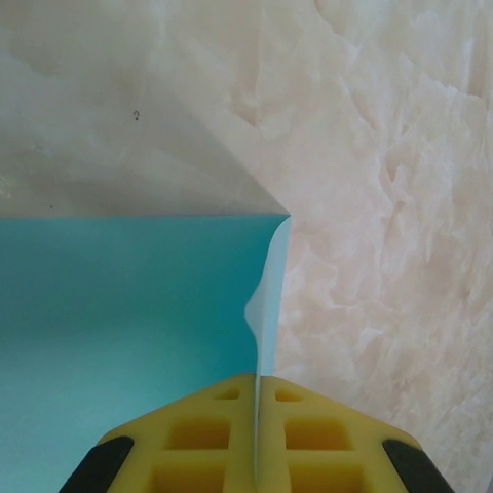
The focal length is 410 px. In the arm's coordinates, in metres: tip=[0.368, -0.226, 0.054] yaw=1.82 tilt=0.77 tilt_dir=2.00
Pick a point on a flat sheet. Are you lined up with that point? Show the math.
Flat sheet: at (97, 339)
Going straight down, the gripper lands at: (170, 336)
Offset right in the image ≈ -0.022 m
Offset up in the image ≈ 0.007 m
Image right, in the arm's axes = (cos(yaw), sin(yaw)) = (cos(1.82), sin(1.82)) = (-0.247, 0.969)
Image up, in the arm's axes = (-sin(yaw), cos(yaw)) = (-0.969, -0.247)
Move = offset right · image right + offset up · image up = -0.022 · (-0.247, 0.969) + 0.007 · (-0.969, -0.247) = (-0.001, -0.023) m
Target = tip + move = (0.368, -0.226) + (-0.001, -0.023) = (0.367, -0.249) m
Length of the move = √((-0.001)² + (-0.023)²) = 0.023 m
Lined up (within 0.02 m)? 0.023 ≥ 0.02, so no
